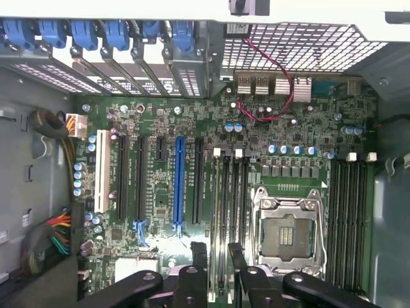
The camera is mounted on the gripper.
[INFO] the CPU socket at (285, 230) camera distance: 27 cm
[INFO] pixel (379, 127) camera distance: 26 cm
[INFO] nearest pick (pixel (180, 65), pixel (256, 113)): pixel (180, 65)
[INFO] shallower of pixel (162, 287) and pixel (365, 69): pixel (162, 287)
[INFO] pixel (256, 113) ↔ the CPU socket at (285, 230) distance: 13 cm
